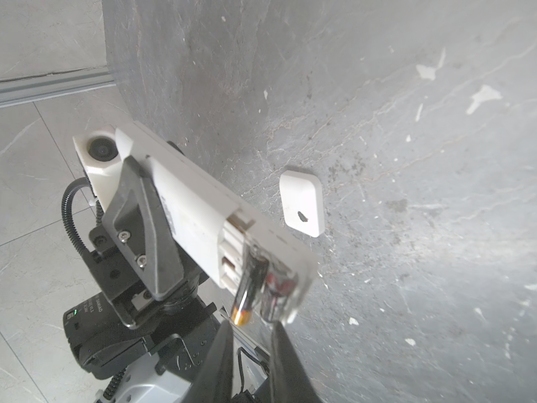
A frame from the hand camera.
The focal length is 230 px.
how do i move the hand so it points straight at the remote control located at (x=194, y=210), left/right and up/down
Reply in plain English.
Aiming the tool tip at the remote control located at (x=194, y=210) without moving forward requires 2 centimetres to the left and 4 centimetres up.
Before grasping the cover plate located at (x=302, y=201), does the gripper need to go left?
No.
